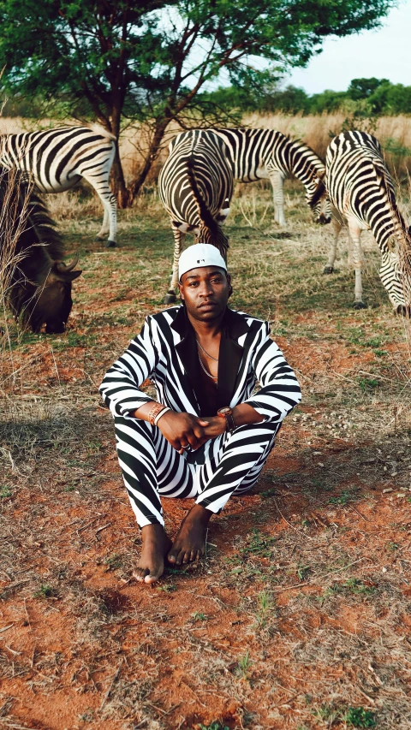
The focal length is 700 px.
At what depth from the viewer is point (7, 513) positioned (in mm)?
3750

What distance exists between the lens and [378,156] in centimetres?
840

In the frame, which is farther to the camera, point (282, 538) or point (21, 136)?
point (21, 136)

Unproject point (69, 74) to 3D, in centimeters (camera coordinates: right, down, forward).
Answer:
(-255, -545, 1317)

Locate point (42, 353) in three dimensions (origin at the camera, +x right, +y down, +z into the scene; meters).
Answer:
(-1.49, -0.11, 6.42)

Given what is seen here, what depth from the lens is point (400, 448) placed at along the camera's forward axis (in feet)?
14.7

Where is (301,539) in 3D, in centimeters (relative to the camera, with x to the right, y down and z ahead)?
(48, 87, 350)

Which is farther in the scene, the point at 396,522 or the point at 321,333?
the point at 321,333

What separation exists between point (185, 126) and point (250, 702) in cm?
1327

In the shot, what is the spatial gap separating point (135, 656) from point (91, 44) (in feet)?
42.8

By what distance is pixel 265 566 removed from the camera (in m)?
3.27

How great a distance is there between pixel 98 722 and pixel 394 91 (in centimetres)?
2829

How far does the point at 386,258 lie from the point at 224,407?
4.63 m

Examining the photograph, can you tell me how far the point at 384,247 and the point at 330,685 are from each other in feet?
18.8

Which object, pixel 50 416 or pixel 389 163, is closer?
pixel 50 416

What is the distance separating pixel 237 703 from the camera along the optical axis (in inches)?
95.3

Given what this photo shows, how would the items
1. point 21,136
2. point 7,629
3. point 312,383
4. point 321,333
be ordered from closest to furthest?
point 7,629, point 312,383, point 321,333, point 21,136

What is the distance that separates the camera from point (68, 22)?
12883 millimetres

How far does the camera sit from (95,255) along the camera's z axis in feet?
33.4

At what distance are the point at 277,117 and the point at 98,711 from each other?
58.7ft

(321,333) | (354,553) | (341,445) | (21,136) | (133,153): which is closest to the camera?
(354,553)

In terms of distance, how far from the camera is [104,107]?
14625 millimetres

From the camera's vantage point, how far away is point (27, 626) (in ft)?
9.28
